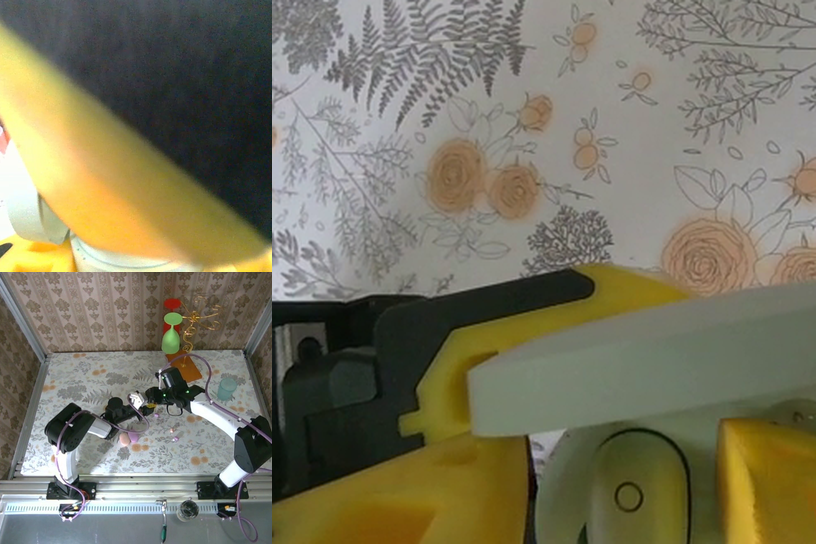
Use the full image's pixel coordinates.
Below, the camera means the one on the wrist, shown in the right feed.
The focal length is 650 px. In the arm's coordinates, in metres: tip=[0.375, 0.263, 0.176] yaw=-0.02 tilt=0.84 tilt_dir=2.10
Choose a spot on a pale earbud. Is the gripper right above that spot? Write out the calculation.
Pale earbud: at (636, 511)
Where the gripper would land: (623, 451)
Error right in the picture ≈ 0.002 m
Error up in the picture ≈ -0.009 m
Picture right, in the arm's axes = (cos(yaw), sin(yaw)) = (cos(-0.02), sin(-0.02)) = (1.000, -0.020)
Picture up, in the arm's axes = (-sin(yaw), cos(yaw)) = (0.020, 1.000)
Move = error right × picture right + error up × picture up = 0.002 × (1.000, -0.020) + (-0.009) × (0.020, 1.000) = (0.002, -0.009) m
New position = tip + move = (0.375, 0.263) + (0.002, -0.009) = (0.377, 0.254) m
Distance to move = √(0.002² + (-0.009)²) = 0.009 m
Lined up (within 0.02 m)? 0.009 < 0.02, so yes
